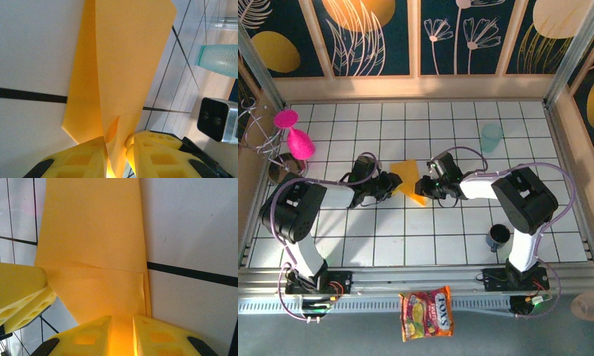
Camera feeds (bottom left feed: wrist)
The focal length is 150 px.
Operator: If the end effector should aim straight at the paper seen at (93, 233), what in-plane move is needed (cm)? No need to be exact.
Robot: left by 2, up by 5
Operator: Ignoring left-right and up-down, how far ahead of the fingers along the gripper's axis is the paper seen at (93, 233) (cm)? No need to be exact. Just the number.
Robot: 4
